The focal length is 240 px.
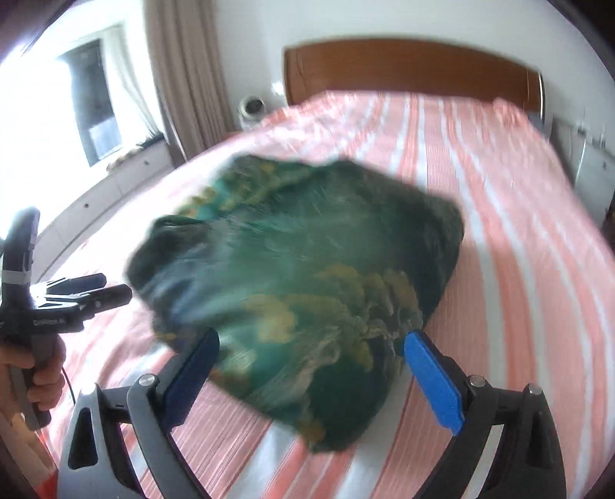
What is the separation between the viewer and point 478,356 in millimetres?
181

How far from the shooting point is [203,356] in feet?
0.295

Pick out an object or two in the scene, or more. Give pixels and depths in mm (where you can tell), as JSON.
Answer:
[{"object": "striped bed", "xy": [518, 230]}, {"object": "garment", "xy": [308, 250], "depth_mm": 165}]

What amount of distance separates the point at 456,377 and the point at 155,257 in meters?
0.235

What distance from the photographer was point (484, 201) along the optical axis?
1.312 ft

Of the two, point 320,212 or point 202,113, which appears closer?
point 320,212

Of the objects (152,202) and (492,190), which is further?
(152,202)

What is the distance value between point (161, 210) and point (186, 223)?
39.0 centimetres

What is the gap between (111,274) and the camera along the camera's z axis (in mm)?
337

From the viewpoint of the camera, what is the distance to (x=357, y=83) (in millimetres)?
1142

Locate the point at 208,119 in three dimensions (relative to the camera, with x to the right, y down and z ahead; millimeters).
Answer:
(-884, -1257, 1617)

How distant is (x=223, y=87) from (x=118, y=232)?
1.942 metres

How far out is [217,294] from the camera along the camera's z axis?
5.92 inches

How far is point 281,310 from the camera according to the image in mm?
135

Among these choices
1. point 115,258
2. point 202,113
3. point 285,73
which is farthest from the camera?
point 202,113

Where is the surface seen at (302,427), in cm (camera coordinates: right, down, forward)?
(-0.5, 9.0, 10.7)

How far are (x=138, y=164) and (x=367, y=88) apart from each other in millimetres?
1750

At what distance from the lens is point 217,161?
666mm
